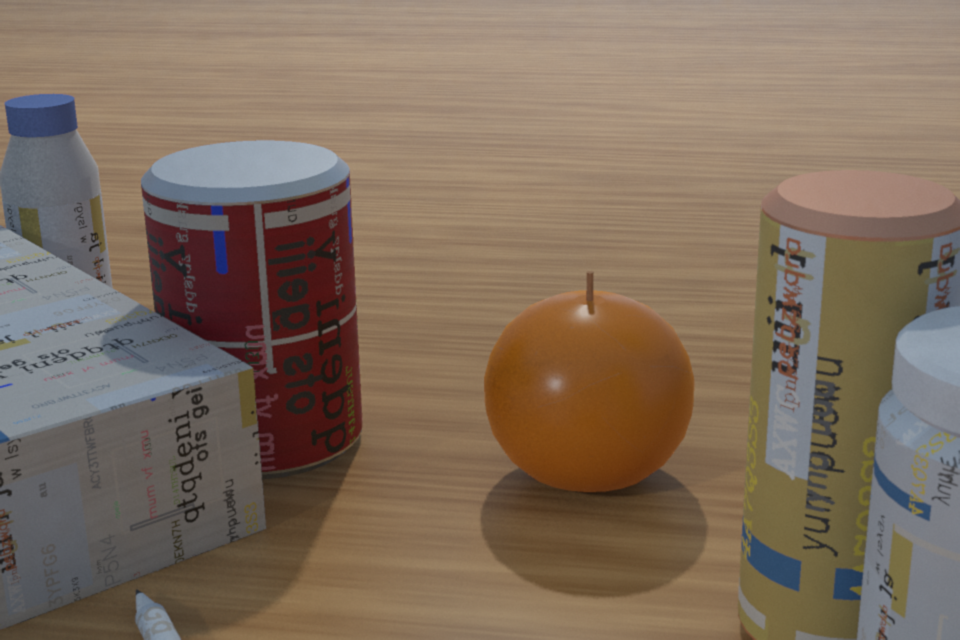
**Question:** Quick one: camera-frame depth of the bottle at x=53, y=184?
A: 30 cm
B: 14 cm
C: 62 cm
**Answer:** C: 62 cm

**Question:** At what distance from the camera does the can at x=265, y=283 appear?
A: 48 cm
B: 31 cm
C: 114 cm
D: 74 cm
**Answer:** A: 48 cm

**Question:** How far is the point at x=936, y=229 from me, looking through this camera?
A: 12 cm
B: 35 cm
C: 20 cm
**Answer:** B: 35 cm

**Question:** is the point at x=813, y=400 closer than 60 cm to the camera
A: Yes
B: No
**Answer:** A: Yes

